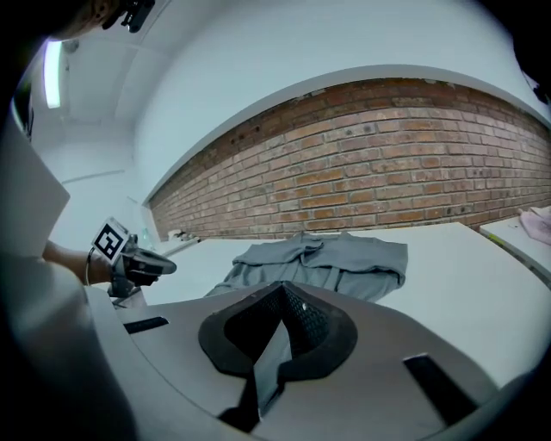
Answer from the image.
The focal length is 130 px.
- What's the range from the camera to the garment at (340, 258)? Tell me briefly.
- The garment at (340, 258) is at a depth of 32.7 centimeters.
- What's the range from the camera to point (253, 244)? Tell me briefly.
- Point (253, 244) is at a depth of 69.4 centimeters.
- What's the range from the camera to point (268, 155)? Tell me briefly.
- Point (268, 155) is at a depth of 66.3 centimeters.
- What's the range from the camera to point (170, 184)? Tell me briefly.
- Point (170, 184) is at a depth of 120.3 centimeters.
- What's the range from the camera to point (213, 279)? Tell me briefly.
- Point (213, 279) is at a depth of 41.0 centimeters.
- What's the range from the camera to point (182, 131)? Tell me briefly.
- Point (182, 131) is at a depth of 70.6 centimeters.
